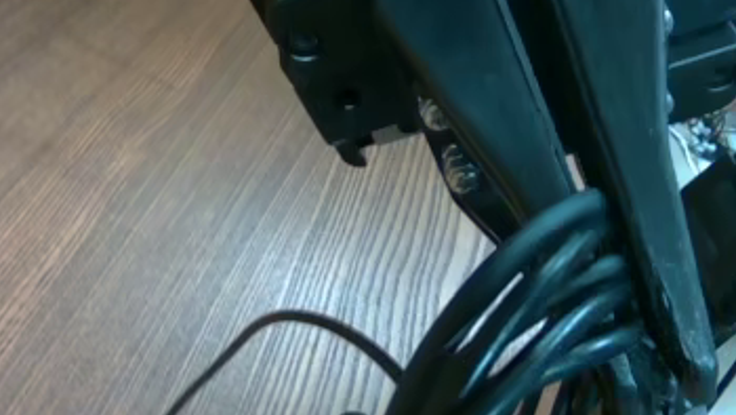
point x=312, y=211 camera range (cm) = 47.8
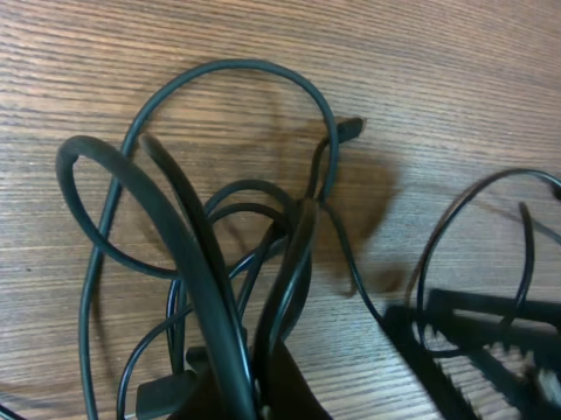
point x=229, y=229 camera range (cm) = 18.3
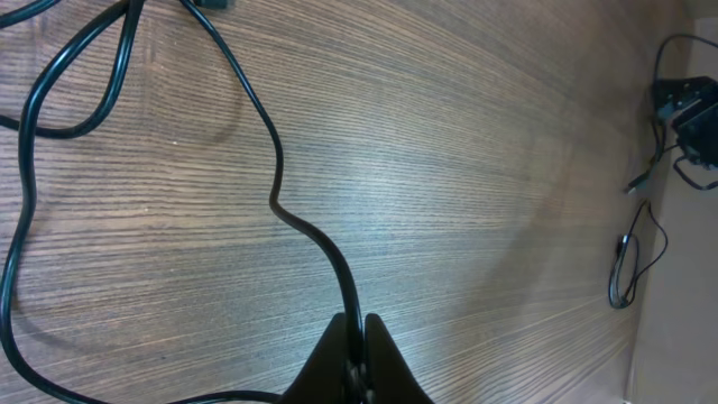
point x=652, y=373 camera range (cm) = 74.8
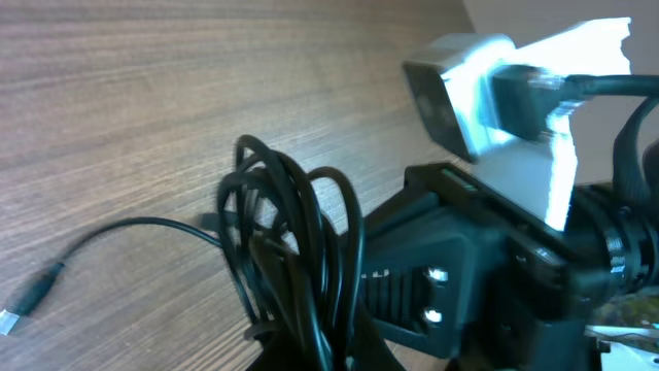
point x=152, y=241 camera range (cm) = 26.2
